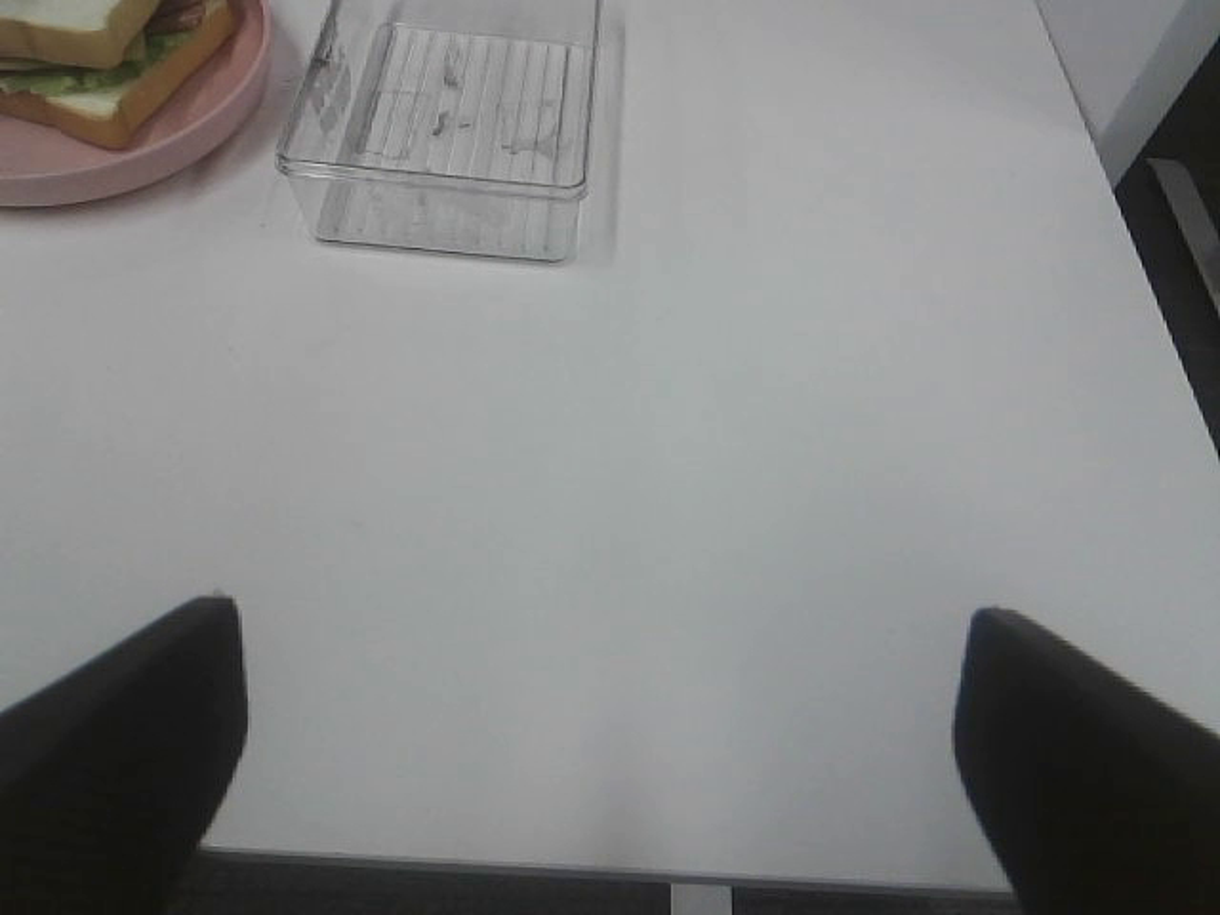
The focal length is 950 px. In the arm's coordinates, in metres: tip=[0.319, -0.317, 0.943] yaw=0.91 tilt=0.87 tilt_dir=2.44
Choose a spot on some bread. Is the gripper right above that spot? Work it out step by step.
Bread: at (107, 115)
Spot straight below the gripper: (567, 840)
Gap right in the image ≈ -0.213 m
Gap up in the image ≈ 0.307 m
Image right, in the arm's axes = (cos(yaw), sin(yaw)) = (cos(0.91), sin(0.91)) = (0.614, 0.790)
Image up, in the arm's axes = (-sin(yaw), cos(yaw)) = (-0.790, 0.614)
Move = gap right · image right + gap up · image up = -0.213 · (0.614, 0.790) + 0.307 · (-0.790, 0.614) = (-0.373, 0.020) m
Target = tip + move = (0.319, -0.317) + (-0.373, 0.020) = (-0.054, -0.297) m
Distance to move = √((-0.373)² + 0.020²) = 0.374 m
Lined up (within 0.02 m)? 0.374 ≥ 0.02, so no
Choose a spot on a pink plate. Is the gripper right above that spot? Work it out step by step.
Pink plate: at (48, 170)
Spot straight below the gripper: (567, 840)
Gap right in the image ≈ -0.241 m
Gap up in the image ≈ 0.287 m
Image right, in the arm's axes = (cos(yaw), sin(yaw)) = (cos(0.91), sin(0.91)) = (0.614, 0.790)
Image up, in the arm's axes = (-sin(yaw), cos(yaw)) = (-0.790, 0.614)
Move = gap right · image right + gap up · image up = -0.241 · (0.614, 0.790) + 0.287 · (-0.790, 0.614) = (-0.375, -0.014) m
Target = tip + move = (0.319, -0.317) + (-0.375, -0.014) = (-0.056, -0.331) m
Distance to move = √((-0.375)² + (-0.014)²) = 0.375 m
Lined up (within 0.02 m)? 0.375 ≥ 0.02, so no
